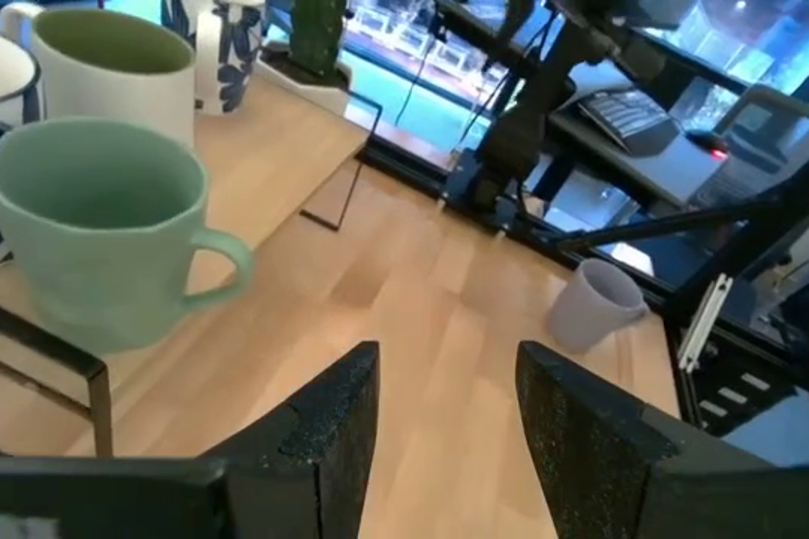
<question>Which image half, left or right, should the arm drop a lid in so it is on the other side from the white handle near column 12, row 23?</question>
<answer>right</answer>
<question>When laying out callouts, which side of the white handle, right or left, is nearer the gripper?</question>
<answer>right</answer>
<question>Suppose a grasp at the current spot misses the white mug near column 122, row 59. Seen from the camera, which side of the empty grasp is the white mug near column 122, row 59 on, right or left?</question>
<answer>left</answer>
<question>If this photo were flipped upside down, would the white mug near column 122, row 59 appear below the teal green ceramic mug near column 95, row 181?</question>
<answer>yes</answer>
